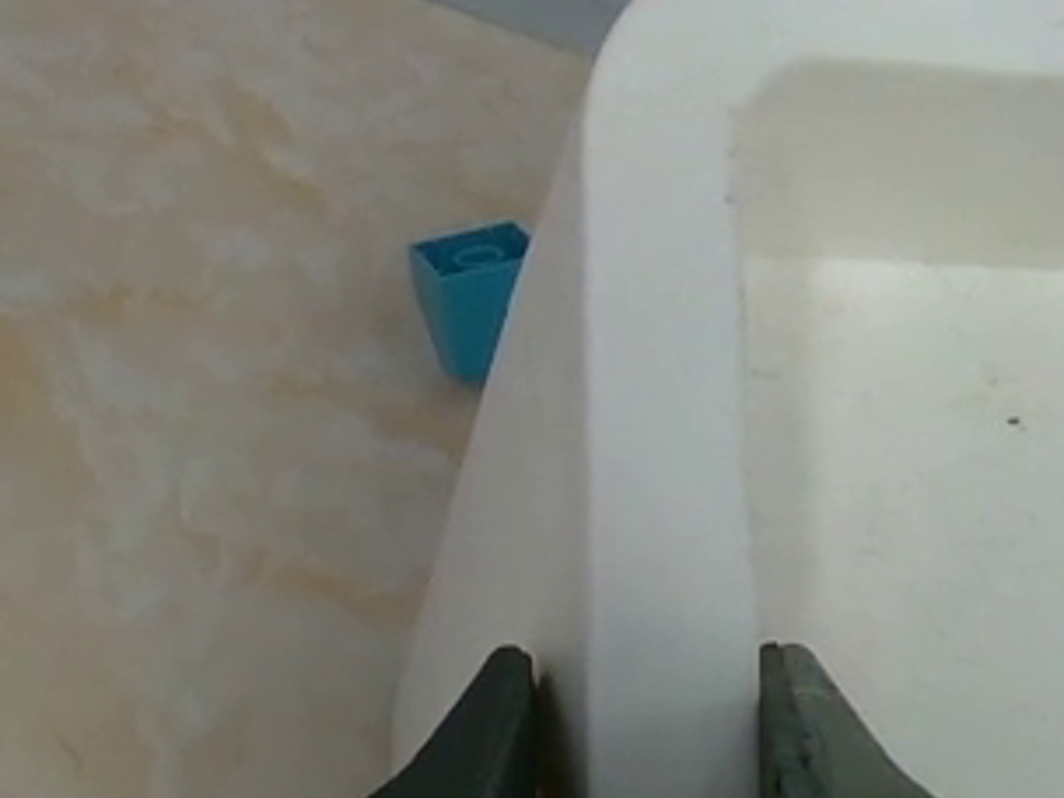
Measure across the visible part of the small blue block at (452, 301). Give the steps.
True size ≈ 3.9 cm
Opposite edges: (437, 355), (475, 227)
Apparent size = √((475 - 437)² + (355 - 227)²) = 134 px
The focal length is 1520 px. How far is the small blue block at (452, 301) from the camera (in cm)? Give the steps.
Distance = focal length × true size / apparent size = 1520 × 3.9 / 134 = 44.2 cm
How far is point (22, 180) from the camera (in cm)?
41.2
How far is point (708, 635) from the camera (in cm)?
12.5
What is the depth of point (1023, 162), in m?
0.16
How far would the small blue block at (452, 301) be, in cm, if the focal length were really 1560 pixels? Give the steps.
Distance = focal length × true size / apparent size = 1560 × 3.9 / 134 = 45.4 cm
